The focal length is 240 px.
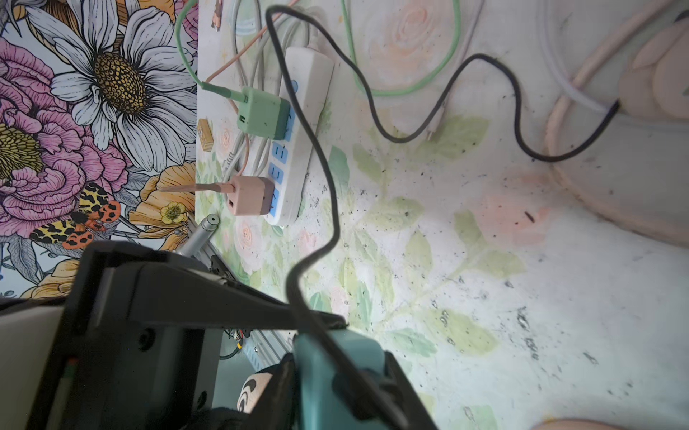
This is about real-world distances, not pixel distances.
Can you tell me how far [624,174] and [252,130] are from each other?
27.2 cm

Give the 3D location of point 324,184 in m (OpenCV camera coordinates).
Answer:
(-0.016, -0.046, 0.278)

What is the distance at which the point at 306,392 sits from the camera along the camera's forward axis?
0.251 ft

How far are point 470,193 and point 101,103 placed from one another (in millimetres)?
698

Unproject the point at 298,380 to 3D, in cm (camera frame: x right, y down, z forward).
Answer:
(-1.4, 4.9, 8.3)

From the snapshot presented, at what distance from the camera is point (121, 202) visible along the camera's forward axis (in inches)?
22.77

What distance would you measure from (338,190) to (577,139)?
7.30 inches

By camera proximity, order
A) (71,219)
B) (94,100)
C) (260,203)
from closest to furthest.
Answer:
1. (260,203)
2. (94,100)
3. (71,219)

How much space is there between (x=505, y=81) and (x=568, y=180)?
0.223 ft

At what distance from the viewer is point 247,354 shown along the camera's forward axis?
0.48 m

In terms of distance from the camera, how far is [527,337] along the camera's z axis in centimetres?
15.6

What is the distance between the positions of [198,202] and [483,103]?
0.64 metres

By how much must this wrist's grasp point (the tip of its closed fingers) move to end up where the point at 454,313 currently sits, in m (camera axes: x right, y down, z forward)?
(0.092, 0.012, 0.093)

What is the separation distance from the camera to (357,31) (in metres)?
0.23

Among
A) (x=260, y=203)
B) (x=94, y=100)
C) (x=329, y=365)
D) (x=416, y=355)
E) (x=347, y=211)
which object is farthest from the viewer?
(x=94, y=100)

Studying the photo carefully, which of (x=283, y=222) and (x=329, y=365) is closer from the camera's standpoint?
(x=329, y=365)

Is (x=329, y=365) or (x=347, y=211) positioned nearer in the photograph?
(x=329, y=365)

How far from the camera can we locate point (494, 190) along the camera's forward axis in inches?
6.36

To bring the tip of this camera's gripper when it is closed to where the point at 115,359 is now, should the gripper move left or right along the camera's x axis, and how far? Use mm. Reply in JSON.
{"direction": "left", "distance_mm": 75}

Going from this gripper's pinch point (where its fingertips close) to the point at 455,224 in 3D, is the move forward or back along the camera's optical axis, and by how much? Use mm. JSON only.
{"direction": "forward", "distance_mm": 87}

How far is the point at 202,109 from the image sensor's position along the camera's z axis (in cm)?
53.1

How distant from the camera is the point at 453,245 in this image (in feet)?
0.60

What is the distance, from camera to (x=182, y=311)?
0.294 ft

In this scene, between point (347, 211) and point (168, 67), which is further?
point (168, 67)

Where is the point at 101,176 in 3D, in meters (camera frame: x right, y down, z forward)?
(-0.528, -0.108, 0.537)

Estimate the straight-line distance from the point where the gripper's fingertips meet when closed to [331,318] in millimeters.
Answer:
17

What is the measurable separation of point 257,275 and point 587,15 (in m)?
0.44
